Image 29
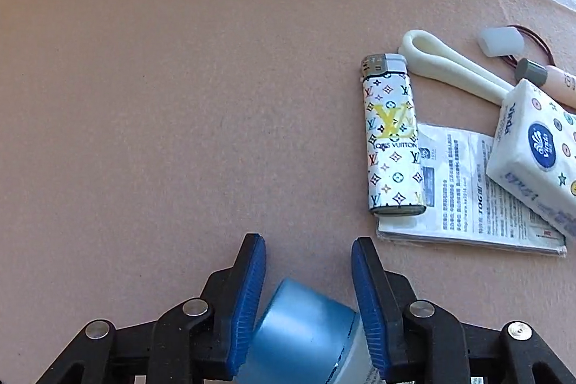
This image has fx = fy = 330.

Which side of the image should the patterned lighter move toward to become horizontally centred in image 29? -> left
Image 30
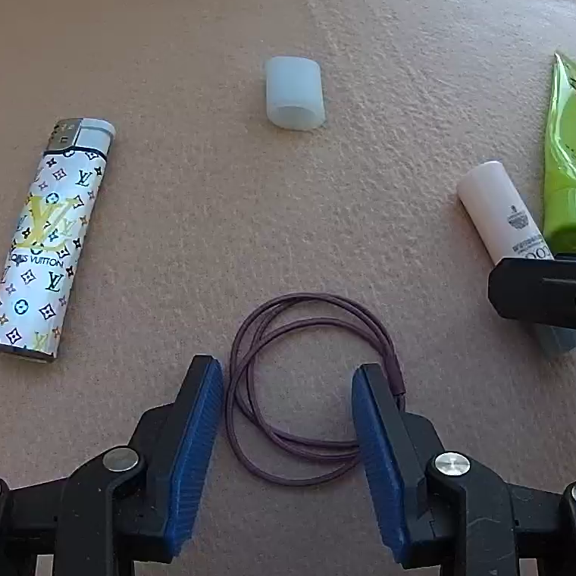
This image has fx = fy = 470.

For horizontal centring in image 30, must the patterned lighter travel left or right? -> right
